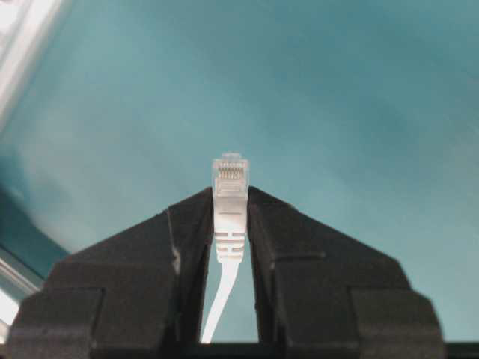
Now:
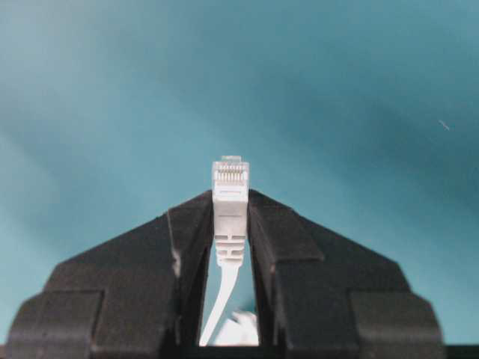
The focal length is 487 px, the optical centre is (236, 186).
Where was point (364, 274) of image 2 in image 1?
on the gripper
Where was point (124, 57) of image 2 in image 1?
out of view
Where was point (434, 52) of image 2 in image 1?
out of view
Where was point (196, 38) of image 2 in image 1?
out of view
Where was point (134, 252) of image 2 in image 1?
on the gripper
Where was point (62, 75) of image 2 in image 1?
out of view
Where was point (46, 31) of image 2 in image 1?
out of view
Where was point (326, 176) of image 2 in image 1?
out of view
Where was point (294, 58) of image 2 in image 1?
out of view
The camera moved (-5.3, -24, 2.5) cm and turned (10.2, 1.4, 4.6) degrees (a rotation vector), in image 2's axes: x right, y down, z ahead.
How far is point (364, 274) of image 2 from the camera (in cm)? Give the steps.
Same point in image 1: it moves with the camera, so can't triangulate
Estimated depth: about 8.2 cm
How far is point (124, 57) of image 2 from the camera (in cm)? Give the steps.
Same point in image 1: out of view, so can't triangulate
Estimated depth: about 25.0 cm
